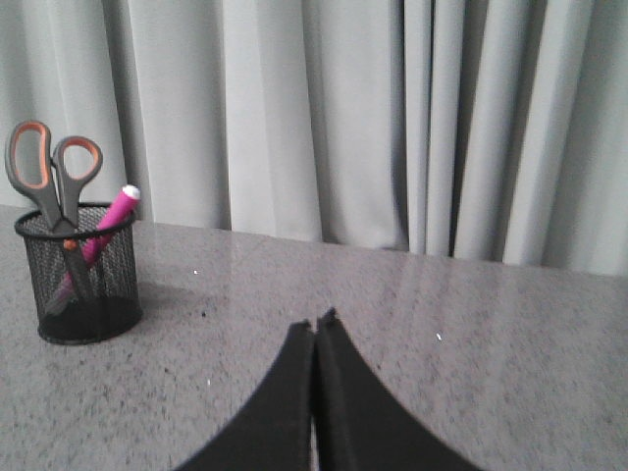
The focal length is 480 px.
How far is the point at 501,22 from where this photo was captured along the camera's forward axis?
0.532 metres

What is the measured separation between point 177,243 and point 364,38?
13.39 inches

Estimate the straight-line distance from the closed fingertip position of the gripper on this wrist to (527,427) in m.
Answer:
0.257

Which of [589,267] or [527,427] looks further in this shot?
[589,267]

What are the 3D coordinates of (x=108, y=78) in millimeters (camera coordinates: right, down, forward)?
(-280, -196, 648)

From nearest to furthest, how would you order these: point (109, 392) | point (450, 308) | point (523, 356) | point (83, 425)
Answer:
point (83, 425), point (109, 392), point (523, 356), point (450, 308)

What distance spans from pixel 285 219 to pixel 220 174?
11.6 centimetres

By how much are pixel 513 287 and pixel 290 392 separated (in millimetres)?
495

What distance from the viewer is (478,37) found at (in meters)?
0.556

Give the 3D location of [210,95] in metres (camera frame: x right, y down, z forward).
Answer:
(-0.142, -0.172, 0.639)

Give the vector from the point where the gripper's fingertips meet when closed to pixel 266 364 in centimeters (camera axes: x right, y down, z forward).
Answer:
(-4.0, 7.5, 25.1)

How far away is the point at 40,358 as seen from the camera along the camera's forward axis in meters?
0.364

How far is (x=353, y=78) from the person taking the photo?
59.8 centimetres

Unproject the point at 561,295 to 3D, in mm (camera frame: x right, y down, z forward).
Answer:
(256, 74, 507)

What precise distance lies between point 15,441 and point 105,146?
46.2cm

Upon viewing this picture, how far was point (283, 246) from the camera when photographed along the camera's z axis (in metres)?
0.609

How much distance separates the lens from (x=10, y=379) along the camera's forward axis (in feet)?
1.117

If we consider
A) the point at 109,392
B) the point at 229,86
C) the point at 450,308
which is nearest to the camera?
the point at 109,392

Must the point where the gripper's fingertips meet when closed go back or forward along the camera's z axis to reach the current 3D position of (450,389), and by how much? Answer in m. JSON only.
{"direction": "forward", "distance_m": 0.231}

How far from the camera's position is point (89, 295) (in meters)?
0.386

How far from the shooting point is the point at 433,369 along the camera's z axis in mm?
371

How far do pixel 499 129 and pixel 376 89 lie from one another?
0.506 feet

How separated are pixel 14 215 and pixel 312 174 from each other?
1.397 feet

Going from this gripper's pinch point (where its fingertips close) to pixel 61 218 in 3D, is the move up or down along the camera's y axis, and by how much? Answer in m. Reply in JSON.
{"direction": "up", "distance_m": 0.038}

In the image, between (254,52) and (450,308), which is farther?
(254,52)

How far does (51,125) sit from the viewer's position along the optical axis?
0.717 m

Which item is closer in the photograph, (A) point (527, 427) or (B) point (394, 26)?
(A) point (527, 427)
